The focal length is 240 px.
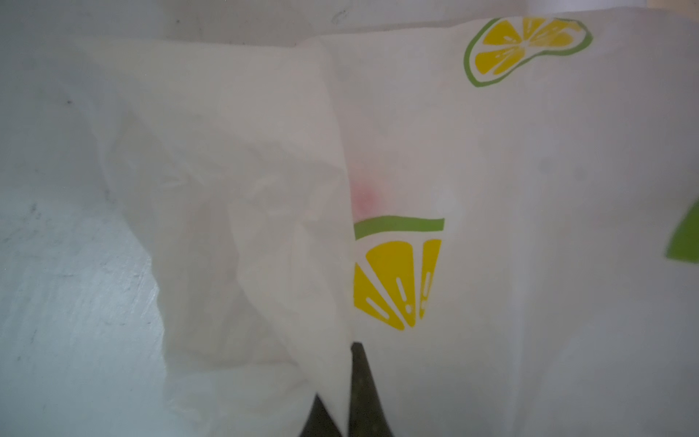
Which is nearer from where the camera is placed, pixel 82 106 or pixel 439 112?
pixel 82 106

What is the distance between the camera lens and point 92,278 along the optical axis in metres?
0.11

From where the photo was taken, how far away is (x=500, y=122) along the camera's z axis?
0.15m

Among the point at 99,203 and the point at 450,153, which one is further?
the point at 450,153

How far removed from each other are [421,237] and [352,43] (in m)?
0.11

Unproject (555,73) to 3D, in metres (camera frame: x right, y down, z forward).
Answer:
(0.133, -0.087, 0.155)

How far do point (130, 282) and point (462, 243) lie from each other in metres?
0.18

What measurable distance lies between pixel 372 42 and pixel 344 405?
0.524 feet

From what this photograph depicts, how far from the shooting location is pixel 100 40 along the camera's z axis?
0.10 metres

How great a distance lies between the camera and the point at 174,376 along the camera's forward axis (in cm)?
13.5

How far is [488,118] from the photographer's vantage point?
0.498 feet

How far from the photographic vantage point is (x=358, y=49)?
13.7 cm

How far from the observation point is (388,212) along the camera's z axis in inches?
5.92

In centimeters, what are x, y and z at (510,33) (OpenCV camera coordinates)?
(9.9, -10.6, 14.8)

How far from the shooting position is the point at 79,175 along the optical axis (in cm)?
10.1

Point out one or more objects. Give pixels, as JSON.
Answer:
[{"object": "faint pink blotch", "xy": [365, 197]}]

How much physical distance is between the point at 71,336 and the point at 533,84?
28.2 cm

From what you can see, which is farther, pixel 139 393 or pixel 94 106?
pixel 139 393
